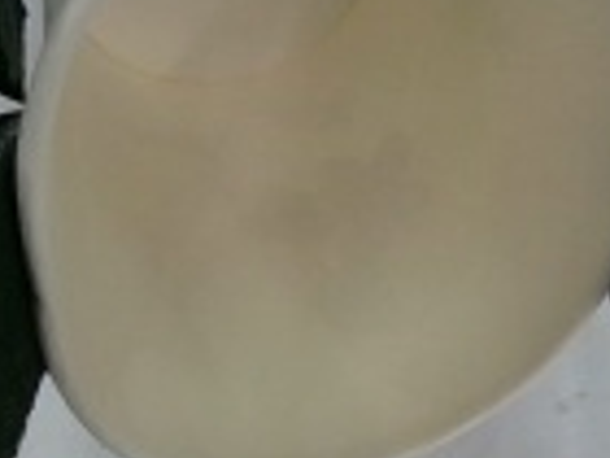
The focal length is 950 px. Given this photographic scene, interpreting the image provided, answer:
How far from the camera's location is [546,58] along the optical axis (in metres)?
0.101

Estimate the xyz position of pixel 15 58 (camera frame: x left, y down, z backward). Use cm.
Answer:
(3.4, -2.0, -10.9)

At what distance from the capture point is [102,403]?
87 mm

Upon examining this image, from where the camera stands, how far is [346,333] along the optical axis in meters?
0.108

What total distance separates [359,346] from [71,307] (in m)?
0.035

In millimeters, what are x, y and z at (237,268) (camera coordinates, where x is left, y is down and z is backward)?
(8, 5, -111)

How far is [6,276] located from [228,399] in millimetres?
29

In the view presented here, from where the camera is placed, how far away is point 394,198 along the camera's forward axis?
118 millimetres

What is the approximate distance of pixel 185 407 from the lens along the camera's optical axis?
95 millimetres

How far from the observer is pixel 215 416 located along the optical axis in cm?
9.7

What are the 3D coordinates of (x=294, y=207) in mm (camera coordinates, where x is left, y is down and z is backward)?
(2, -3, -121)

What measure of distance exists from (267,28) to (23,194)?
7.2cm

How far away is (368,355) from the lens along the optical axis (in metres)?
0.106

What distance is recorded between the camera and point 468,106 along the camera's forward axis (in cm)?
11.3

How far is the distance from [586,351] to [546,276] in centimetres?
10.4

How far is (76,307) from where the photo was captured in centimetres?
8.8

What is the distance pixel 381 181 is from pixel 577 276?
0.029 meters

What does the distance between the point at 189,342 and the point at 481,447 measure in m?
0.108
